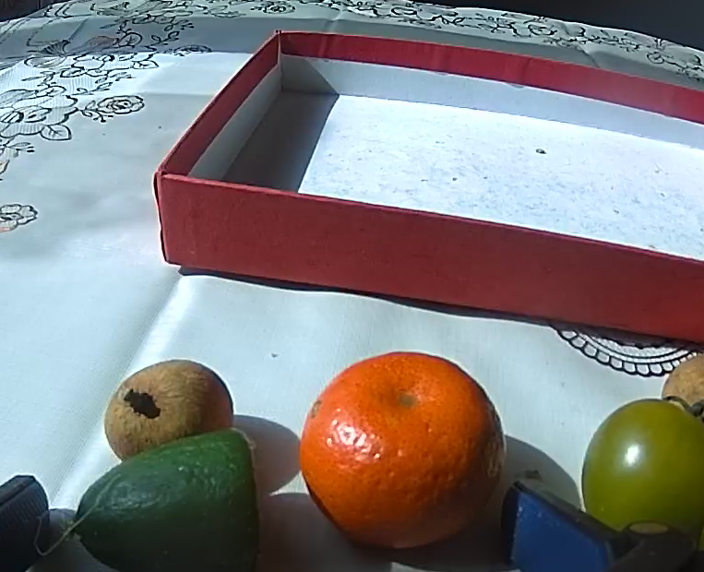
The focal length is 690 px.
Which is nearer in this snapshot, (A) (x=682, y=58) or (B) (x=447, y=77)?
(B) (x=447, y=77)

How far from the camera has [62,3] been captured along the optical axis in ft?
1.93

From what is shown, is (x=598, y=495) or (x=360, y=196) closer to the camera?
(x=598, y=495)

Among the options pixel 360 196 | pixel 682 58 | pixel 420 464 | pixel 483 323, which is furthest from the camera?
pixel 682 58

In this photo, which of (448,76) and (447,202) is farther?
(448,76)

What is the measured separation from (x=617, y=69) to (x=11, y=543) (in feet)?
1.67

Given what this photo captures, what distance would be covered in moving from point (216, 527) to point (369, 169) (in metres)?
0.20

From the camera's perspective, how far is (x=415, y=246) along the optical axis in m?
0.21

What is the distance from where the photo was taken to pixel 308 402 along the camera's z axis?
182 mm

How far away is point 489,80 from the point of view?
0.36 metres

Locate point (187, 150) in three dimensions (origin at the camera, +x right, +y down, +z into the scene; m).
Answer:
(-0.057, -0.048, 0.232)

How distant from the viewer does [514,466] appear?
17.0 cm

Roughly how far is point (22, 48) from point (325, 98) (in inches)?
10.19

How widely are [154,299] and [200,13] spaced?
0.38 metres

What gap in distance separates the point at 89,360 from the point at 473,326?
11.7cm

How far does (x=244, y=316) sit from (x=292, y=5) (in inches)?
16.62

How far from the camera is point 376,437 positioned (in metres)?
0.13

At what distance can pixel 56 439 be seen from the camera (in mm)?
162

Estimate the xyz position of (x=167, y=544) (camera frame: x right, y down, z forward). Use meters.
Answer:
(-0.034, 0.049, 0.121)

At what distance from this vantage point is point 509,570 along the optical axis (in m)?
0.14

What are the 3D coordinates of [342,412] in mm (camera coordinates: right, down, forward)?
(-2, 26, 140)

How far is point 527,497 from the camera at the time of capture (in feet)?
0.41

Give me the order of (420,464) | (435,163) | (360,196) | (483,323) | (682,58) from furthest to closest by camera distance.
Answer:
(682,58), (435,163), (360,196), (483,323), (420,464)
